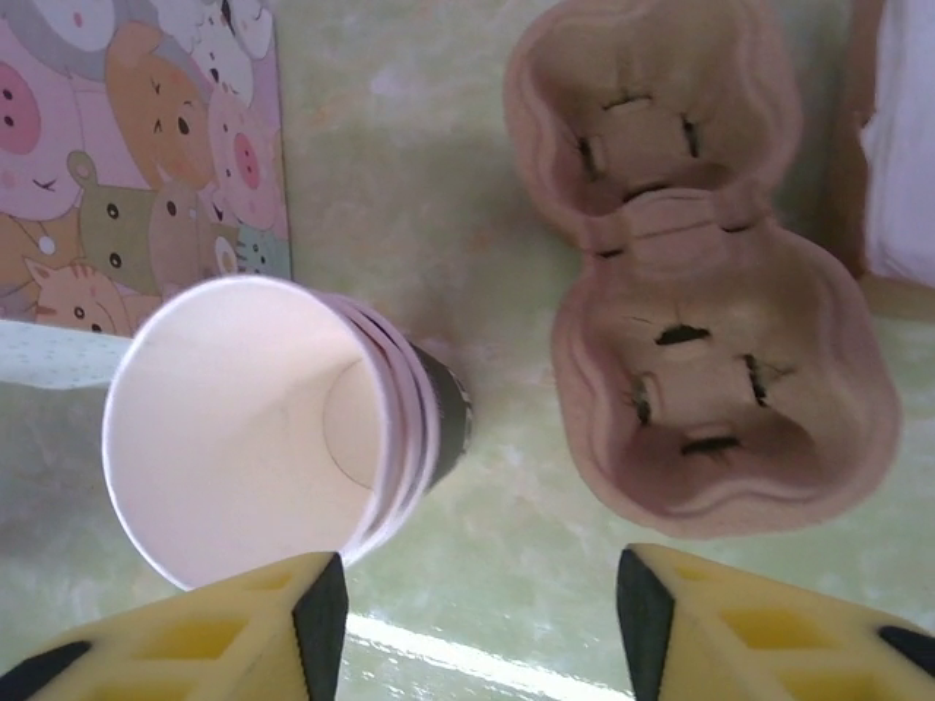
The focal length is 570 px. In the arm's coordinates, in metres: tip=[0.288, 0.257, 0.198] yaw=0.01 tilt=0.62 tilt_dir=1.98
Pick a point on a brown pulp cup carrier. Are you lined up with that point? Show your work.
Brown pulp cup carrier: pixel (728, 397)
Going straight down, the gripper lands at: (584, 476)
Error right in the image: about 0.061 m
Error up in the image: about 0.033 m
Image right, in the arm's axes = (cos(yaw), sin(yaw)) = (cos(0.01), sin(0.01)) = (1.000, 0.010)
Image up, in the arm's axes = (-sin(yaw), cos(yaw)) = (-0.010, 1.000)
Move = error right * image right + error up * image up = 0.061 * (1.000, 0.010) + 0.033 * (-0.010, 1.000) = (0.061, 0.034) m
New position = tip + move = (0.288, 0.257) + (0.061, 0.034) = (0.349, 0.291) m
Distance to move = sqrt(0.061^2 + 0.034^2) = 0.070 m
Lined up (within 0.02 m)? 0.070 >= 0.02, so no
